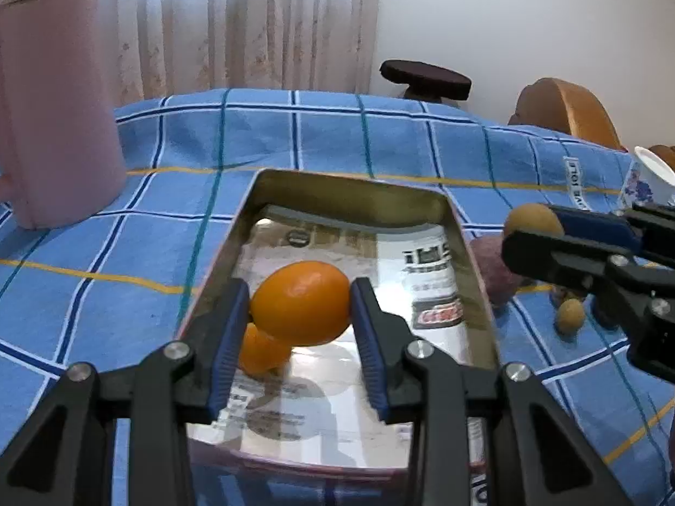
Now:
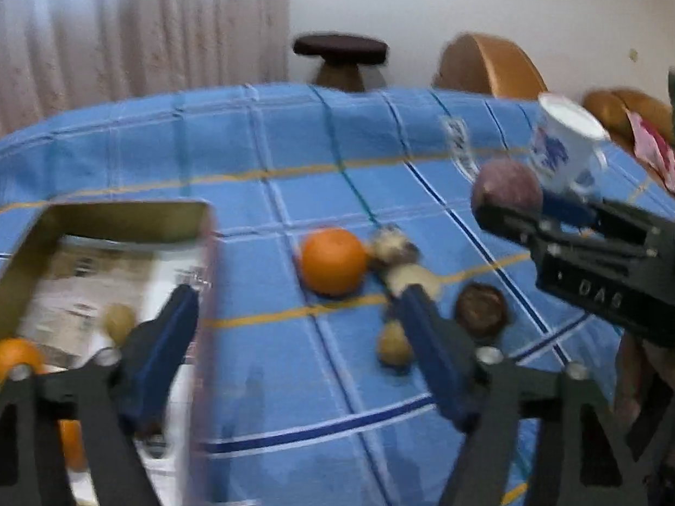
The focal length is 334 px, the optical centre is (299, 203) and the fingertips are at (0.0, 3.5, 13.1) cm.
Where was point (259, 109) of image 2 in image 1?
[431, 121]
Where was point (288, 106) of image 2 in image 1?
[453, 123]
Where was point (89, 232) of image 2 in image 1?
[298, 205]
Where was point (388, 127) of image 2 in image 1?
[528, 157]
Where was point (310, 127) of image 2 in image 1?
[472, 145]
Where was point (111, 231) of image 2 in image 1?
[328, 206]
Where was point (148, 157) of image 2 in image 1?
[330, 147]
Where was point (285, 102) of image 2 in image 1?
[450, 119]
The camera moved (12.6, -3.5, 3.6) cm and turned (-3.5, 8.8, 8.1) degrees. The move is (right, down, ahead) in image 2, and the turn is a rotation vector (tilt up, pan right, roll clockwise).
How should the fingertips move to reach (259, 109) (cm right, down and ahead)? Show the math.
Match in image 1: (431, 121)
Lens distortion: too large to triangulate
Depth ~ 33.3 cm
Right of the camera ~ -4.1 cm
Down from the camera ~ -9.7 cm
From the fingertips = (right, down, depth) - fingertips = (-4.1, -9.7, 33.3) - (0.0, 3.5, 13.1) = (-4.1, -13.2, 20.2) cm
Between the fingers? no
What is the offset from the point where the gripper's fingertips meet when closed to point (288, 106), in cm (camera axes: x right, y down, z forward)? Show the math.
Match in image 1: (453, 123)
Lens distortion: too large to triangulate
Depth ~ 33.7 cm
Right of the camera ~ -1.1 cm
Down from the camera ~ -10.1 cm
From the fingertips = (right, down, depth) - fingertips = (-1.1, -10.1, 33.7) - (0.0, 3.5, 13.1) = (-1.1, -13.6, 20.6) cm
Between the fingers? no
